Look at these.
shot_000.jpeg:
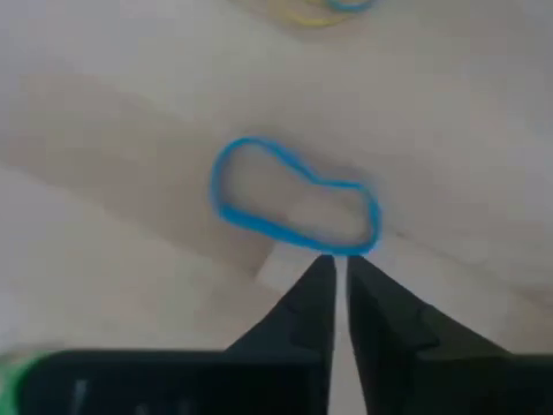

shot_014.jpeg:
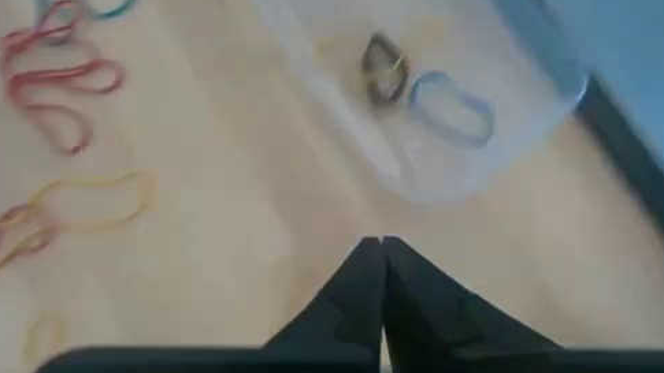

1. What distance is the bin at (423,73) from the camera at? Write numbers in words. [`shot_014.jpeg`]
Thirty-five centimetres
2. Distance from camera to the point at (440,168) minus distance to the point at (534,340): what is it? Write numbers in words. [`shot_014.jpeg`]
Twenty-eight centimetres
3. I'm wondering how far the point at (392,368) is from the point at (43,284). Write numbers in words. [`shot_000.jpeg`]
Fifteen centimetres
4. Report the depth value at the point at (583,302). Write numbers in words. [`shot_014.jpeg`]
Thirty-three centimetres
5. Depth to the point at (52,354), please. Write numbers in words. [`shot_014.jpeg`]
Thirty-one centimetres
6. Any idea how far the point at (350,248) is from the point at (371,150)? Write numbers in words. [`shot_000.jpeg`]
Four centimetres
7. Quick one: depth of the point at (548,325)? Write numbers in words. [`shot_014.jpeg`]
Thirty-two centimetres
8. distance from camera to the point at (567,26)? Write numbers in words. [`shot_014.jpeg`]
Thirty-six centimetres
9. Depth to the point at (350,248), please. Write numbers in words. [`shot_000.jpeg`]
Sixteen centimetres
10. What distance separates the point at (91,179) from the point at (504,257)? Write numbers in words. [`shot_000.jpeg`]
Seventeen centimetres
